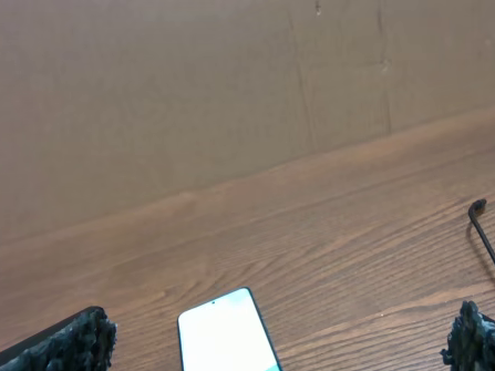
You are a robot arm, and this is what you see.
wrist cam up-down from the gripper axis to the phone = down: 6.6 inches
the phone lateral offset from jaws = left: 1.6 inches
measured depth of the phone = 10.9 inches
